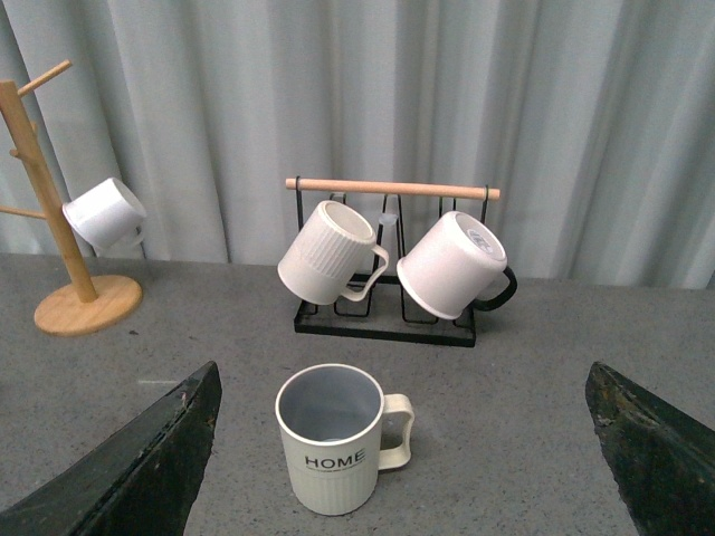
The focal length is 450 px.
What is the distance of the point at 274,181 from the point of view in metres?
0.635

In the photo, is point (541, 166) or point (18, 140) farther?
point (541, 166)

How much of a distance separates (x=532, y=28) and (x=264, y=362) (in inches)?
20.40

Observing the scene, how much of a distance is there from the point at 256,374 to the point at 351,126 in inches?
13.91

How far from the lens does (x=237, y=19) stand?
0.534 m

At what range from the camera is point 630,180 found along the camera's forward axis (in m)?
0.616

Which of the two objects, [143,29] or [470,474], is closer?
[470,474]

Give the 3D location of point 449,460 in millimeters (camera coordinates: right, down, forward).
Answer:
(83, 171, 404)

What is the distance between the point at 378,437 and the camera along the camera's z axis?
340 mm

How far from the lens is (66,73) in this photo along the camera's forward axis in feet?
1.862

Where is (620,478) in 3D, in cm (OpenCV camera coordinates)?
(5.2, 4.1, 8.7)

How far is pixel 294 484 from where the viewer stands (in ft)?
1.183

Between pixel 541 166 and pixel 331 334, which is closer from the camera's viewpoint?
pixel 331 334

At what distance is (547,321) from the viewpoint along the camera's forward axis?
0.584m

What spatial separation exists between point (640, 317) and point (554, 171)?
22.8 centimetres

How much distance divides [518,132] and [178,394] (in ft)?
2.069

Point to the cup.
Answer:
[336,441]

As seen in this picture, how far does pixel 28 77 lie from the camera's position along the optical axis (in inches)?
22.96
